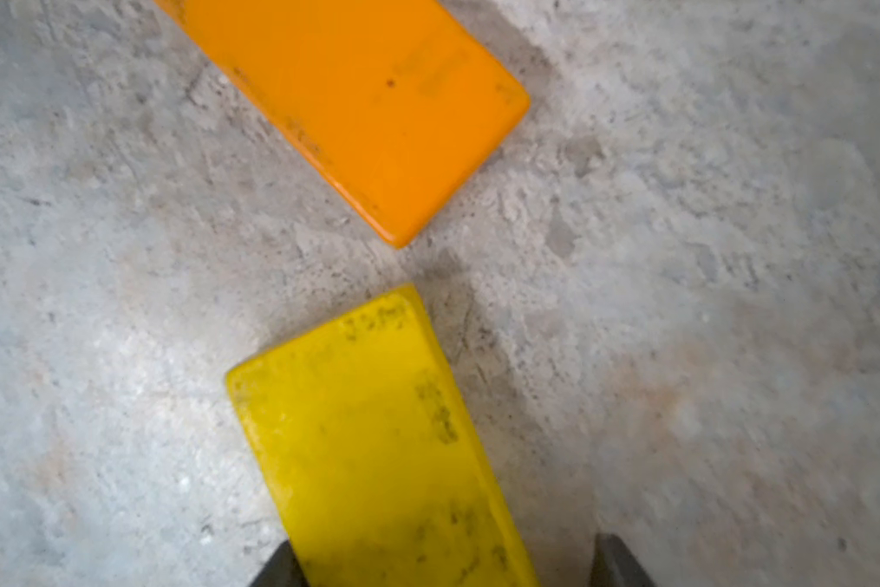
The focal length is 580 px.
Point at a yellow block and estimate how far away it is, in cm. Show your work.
Position in the image: (348, 403)
Edge pixels: (309, 580), (503, 499)
Apparent size = √((503 - 309)² + (580 - 499)²) = 210 px
Real size ≈ 3.0 cm
Distance = focal length × real size / apparent size = 580 × 3.0 / 210 = 8.3 cm
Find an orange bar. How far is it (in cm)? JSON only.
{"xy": [388, 96], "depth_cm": 8.4}
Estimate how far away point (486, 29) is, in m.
0.098
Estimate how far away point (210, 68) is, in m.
0.100
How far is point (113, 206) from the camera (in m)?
0.102
